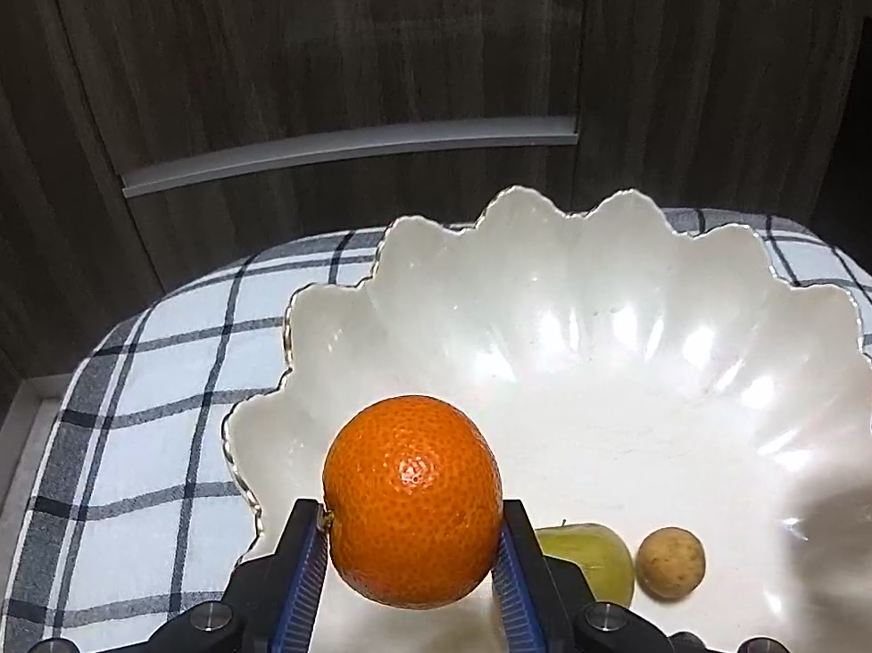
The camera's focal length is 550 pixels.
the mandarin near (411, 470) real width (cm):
3.3
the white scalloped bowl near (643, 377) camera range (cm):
25.4
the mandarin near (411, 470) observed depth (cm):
9.7
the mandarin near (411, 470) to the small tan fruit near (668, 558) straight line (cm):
12.7
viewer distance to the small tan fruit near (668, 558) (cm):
17.1
